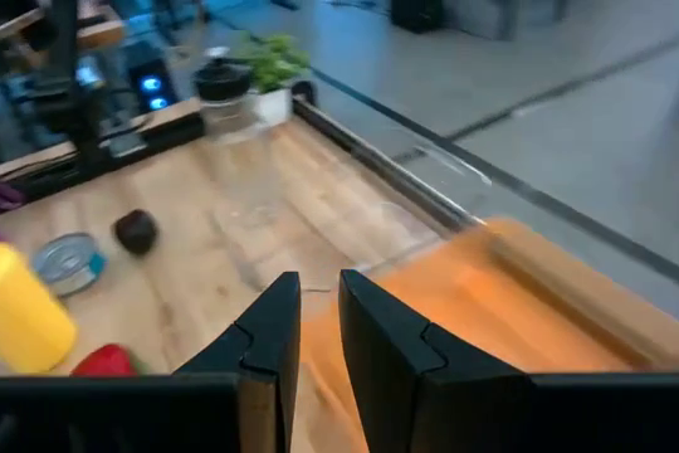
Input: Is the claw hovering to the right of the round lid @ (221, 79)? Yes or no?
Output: yes
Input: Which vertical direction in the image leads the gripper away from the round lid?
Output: down
